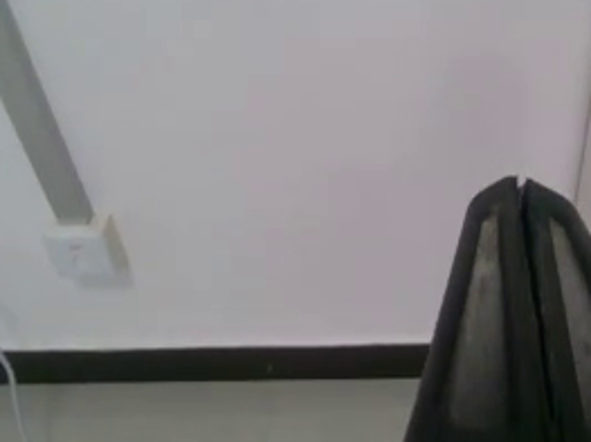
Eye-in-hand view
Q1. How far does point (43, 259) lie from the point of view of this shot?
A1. Maybe 37.1 in.

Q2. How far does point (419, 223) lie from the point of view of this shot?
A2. Maybe 32.9 in.

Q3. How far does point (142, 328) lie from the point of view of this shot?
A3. Maybe 39.8 in.

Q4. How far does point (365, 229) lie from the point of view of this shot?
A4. Maybe 33.6 in.

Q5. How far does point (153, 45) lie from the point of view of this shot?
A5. Maybe 28.9 in.

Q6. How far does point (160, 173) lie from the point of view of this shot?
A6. Maybe 32.8 in.

